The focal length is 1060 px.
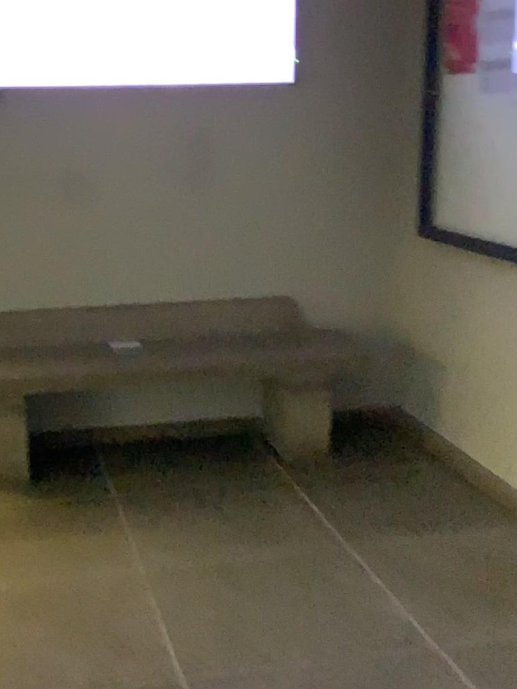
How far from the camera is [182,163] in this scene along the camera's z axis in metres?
4.39

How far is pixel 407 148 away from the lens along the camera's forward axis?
15.0ft

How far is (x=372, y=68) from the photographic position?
451 cm

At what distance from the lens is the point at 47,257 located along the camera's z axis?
433 centimetres

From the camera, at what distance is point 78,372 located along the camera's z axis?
3956mm

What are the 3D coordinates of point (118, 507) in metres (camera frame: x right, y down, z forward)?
(-0.51, 0.60, 3.83)

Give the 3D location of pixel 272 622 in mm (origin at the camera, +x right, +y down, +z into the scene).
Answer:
(41, 786, 2980)

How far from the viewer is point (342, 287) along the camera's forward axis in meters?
4.69

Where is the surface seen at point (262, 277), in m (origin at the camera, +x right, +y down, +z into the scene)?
(0.02, -0.29, 4.58)

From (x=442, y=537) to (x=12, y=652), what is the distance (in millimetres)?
1508

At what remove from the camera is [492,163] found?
3.83 m

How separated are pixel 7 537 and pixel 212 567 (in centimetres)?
75

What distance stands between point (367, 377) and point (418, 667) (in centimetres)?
214

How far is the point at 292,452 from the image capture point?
14.3 ft

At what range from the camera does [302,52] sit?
440cm
